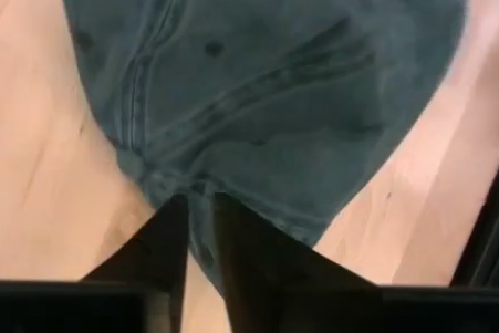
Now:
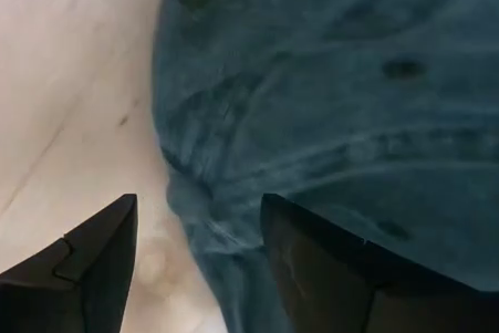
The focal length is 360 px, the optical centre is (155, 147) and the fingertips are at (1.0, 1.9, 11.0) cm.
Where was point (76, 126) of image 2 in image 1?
[53, 142]
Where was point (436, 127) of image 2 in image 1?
[258, 75]
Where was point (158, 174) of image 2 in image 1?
[110, 155]
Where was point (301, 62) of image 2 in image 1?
[160, 62]
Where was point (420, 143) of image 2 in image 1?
[256, 88]
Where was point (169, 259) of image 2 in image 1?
[137, 212]
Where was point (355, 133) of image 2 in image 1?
[216, 94]
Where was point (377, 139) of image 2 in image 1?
[232, 94]
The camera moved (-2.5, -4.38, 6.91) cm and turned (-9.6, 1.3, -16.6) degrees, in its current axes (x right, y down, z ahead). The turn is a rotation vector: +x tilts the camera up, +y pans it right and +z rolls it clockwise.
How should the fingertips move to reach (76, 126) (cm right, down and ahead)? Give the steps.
In image 1: (53, 142)
Lens distortion: small
With the camera's turn undone = (53, 142) rotated by (9.6, -1.3, 16.6) degrees = (56, 50)
Disparity in y = 50 - 126 = -76 px
Pixels from centre = 50 - 147 = -97 px
Depth = (focal length · move down - pixels from centre · move ahead) / disparity = (360 · (-4.38) - (-97) · 6.91) / (-76) = (-1576.8 - (-670.27)) / (-76) = -906.53 / (-76) = 11.9 cm
Right of the camera = (x - centre x) · depth / focal length = (76 - 155) · 11.9 / 360 = -2.6 cm
Down from the camera = (y - centre y) · depth / focal length = (126 - 147) · 11.9 / 360 = -0.7 cm
From the fingertips = (right, down, depth) - fingertips = (-2.6, -0.7, 11.9) - (1.0, 1.9, 11.0) = (-3.6, -2.6, 0.9) cm
Would closing now pinch that exact spot? no
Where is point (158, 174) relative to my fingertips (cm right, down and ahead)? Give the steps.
In image 1: (110, 155)
Lens distortion: small
With the camera's turn undone = (110, 155) rotated by (9.6, -1.3, 16.6) degrees = (109, 80)
Disparity in y = 80 - 174 = -94 px
Pixels from centre = 80 - 147 = -67 px
Depth = (focal length · move down - pixels from centre · move ahead) / disparity = (360 · (-4.38) - (-67) · 6.91) / (-94) = (-1576.8 - (-462.97)) / (-94) = -1113.83 / (-94) = 11.8 cm
Right of the camera = (x - centre x) · depth / focal length = (158 - 155) · 11.8 / 360 = 0.1 cm
Down from the camera = (y - centre y) · depth / focal length = (174 - 147) · 11.8 / 360 = 0.9 cm
From the fingertips = (right, down, depth) - fingertips = (0.1, 0.9, 11.8) - (1.0, 1.9, 11.0) = (-0.9, -1.0, 0.8) cm
Would closing now pinch that exact spot? maybe
